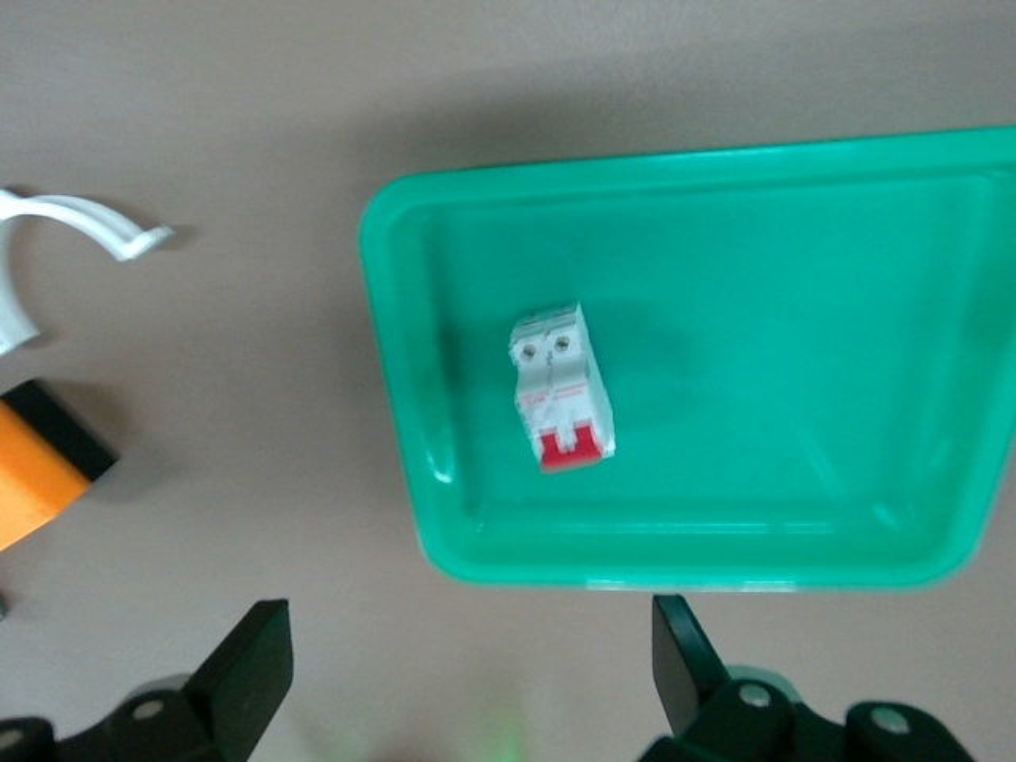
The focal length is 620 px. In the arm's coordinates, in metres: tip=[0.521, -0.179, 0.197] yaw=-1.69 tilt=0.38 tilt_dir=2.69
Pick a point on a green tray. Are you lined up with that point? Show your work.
Green tray: pixel (389, 319)
Going straight down, the gripper lands at: (530, 350)
Offset right in the picture ≈ -0.077 m
Offset up in the picture ≈ 0.008 m
Picture right, in the arm's axes = (cos(yaw), sin(yaw)) = (cos(-1.69), sin(-1.69)) = (-0.119, -0.993)
Picture up, in the arm's axes = (-sin(yaw), cos(yaw)) = (0.993, -0.119)
Move = offset right * picture right + offset up * picture up = -0.077 * (-0.119, -0.993) + 0.008 * (0.993, -0.119) = (0.017, 0.076) m
Goal = tip + move = (0.521, -0.179) + (0.017, 0.076) = (0.538, -0.103) m
Distance to move = sqrt(0.017^2 + 0.076^2) = 0.078 m
Lined up (within 0.02 m)? 0.078 >= 0.02, so no
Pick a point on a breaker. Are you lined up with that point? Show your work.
Breaker: pixel (559, 389)
Going straight down, the gripper lands at: (530, 350)
Offset right in the picture ≈ 0.016 m
Offset up in the picture ≈ -0.010 m
Picture right, in the arm's axes = (cos(yaw), sin(yaw)) = (cos(-1.69), sin(-1.69)) = (-0.119, -0.993)
Picture up, in the arm's axes = (-sin(yaw), cos(yaw)) = (0.993, -0.119)
Move = offset right * picture right + offset up * picture up = 0.016 * (-0.119, -0.993) + (-0.010) * (0.993, -0.119) = (-0.012, -0.015) m
Goal = tip + move = (0.521, -0.179) + (-0.012, -0.015) = (0.509, -0.194) m
Distance to move = sqrt((-0.012)^2 + (-0.015)^2) = 0.019 m
Lined up (within 0.02 m)? 0.019 < 0.02, so yes
